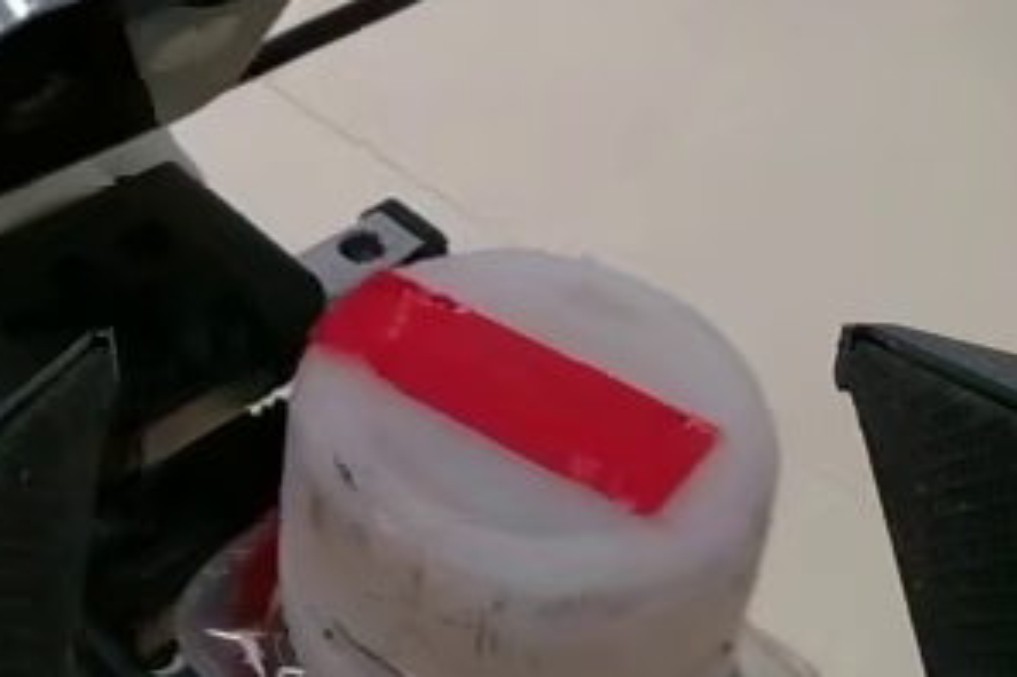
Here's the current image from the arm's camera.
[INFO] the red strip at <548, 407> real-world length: 3 cm
